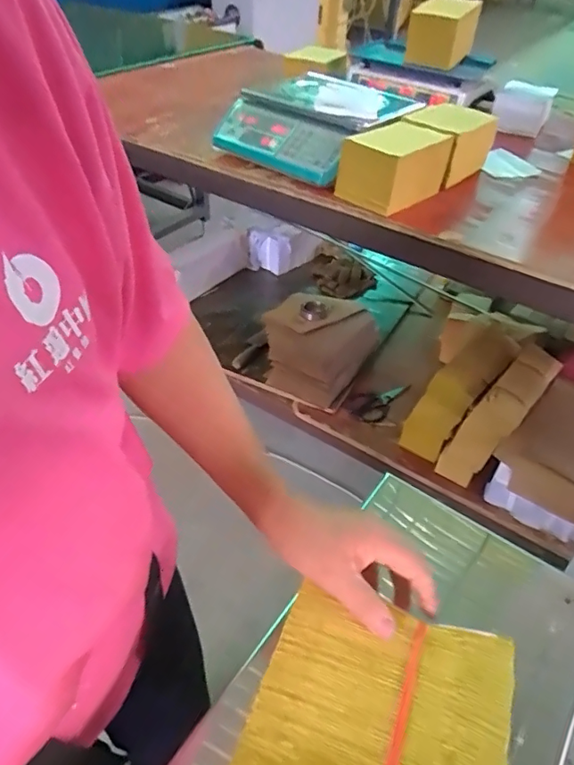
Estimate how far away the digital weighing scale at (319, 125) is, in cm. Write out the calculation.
Edges: (212, 141), (423, 105)
Real span ~ 41.3 cm
Span in pixels = sqrt((423 - 212)**2 + (141 - 105)**2) = 214 px
Focal length ~ 510 px
Distance = focal length * real span / span in pixels = 510 * 41.3 / 214 = 98.4 cm
